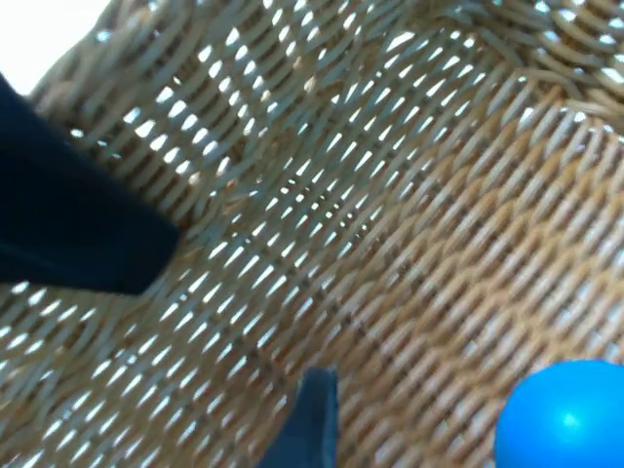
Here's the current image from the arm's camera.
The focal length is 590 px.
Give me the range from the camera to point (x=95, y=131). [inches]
I'd say 5.9 in.
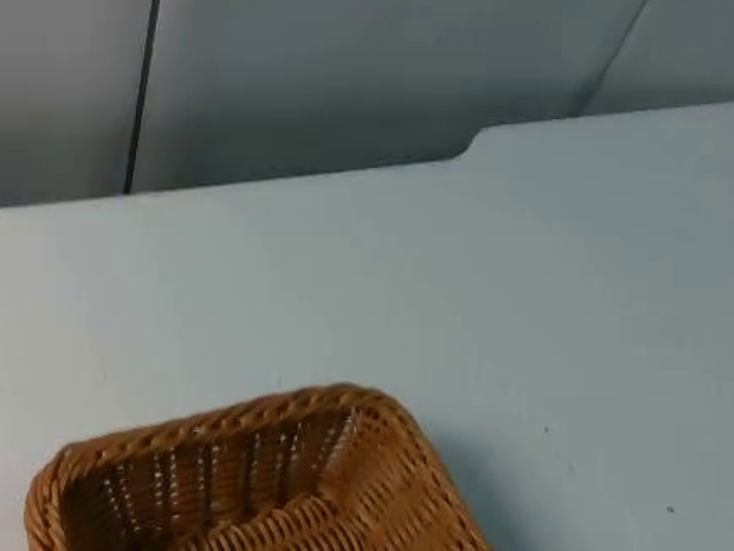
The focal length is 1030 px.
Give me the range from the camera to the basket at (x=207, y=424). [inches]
I'd say 18.7 in.
